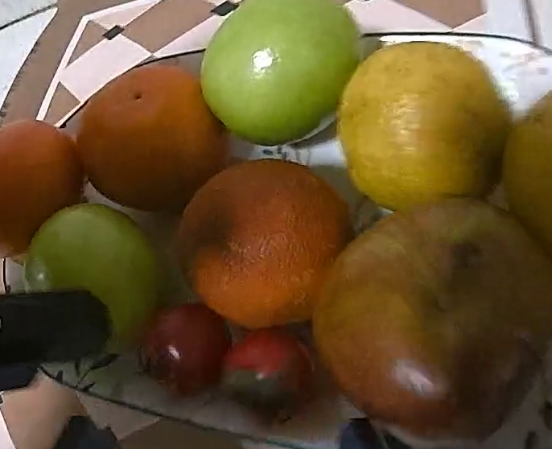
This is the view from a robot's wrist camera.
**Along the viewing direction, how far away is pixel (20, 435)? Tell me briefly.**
Depth: 20.3 centimetres.

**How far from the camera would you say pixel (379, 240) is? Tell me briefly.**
Estimated at 12.1 centimetres.

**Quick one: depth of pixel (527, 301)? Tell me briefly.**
10.2 centimetres, roughly.

